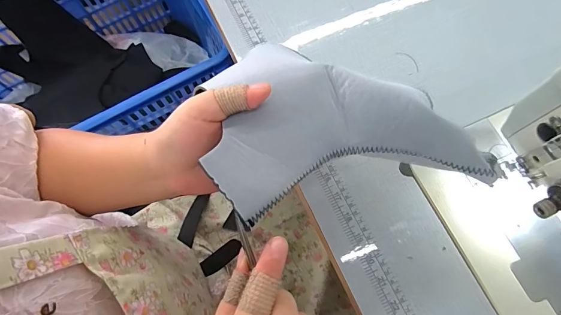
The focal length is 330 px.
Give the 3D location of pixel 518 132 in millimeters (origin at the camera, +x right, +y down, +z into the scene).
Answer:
(203, -21, 284)

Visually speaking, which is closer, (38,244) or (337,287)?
(38,244)

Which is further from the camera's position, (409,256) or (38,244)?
(409,256)

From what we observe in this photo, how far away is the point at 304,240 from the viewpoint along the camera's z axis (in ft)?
1.940

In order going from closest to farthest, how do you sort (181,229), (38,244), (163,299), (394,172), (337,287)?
1. (38,244)
2. (163,299)
3. (394,172)
4. (181,229)
5. (337,287)

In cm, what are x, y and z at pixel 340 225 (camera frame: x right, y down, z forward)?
(6.8, 7.7, 37.5)

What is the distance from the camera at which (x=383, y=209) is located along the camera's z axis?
378mm

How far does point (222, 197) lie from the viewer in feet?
1.885

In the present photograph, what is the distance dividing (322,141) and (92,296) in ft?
0.656

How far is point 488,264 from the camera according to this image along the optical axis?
360mm

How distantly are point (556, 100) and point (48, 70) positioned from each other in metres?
1.005

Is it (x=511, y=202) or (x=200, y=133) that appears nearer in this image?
(x=200, y=133)

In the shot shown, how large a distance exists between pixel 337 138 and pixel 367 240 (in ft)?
0.532

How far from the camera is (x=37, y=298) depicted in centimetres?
20.3

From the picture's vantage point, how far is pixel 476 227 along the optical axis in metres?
0.372

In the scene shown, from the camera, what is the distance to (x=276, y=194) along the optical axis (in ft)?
0.747

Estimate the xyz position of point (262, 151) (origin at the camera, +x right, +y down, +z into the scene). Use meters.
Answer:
(-0.013, -0.005, 0.244)

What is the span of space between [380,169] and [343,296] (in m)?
0.305

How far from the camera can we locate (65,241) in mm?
234

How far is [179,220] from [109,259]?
25.9cm

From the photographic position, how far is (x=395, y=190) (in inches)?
15.14

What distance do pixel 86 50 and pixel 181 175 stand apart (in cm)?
76.2

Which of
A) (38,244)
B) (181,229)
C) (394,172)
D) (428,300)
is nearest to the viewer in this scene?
(38,244)
